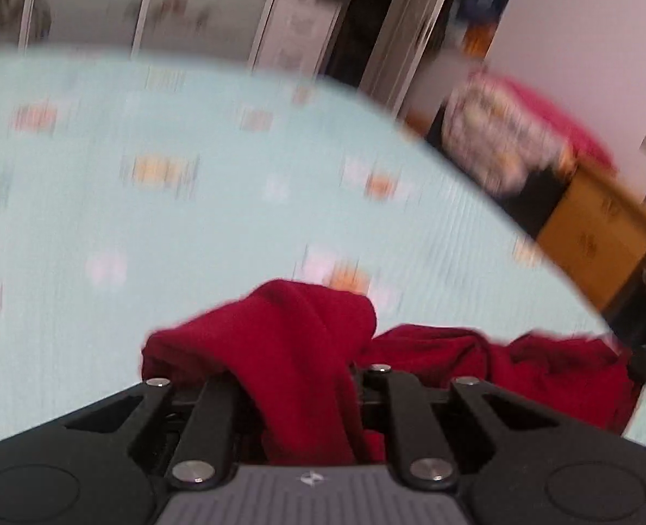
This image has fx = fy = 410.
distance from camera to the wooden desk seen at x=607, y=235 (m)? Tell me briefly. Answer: The z-distance from the camera to the wooden desk seen at x=607, y=235 is 1.220 m.
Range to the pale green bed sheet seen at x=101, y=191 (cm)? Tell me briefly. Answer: From the lens, the pale green bed sheet seen at x=101, y=191 is about 55.2 cm away.
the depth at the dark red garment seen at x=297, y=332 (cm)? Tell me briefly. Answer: In camera coordinates, the dark red garment seen at x=297, y=332 has a depth of 11.3 cm.
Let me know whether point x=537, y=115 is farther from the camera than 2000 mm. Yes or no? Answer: no
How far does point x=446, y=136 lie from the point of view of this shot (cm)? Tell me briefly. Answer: Point x=446, y=136 lies at roughly 173.5 cm from the camera.
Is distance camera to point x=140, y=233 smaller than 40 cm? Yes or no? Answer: no
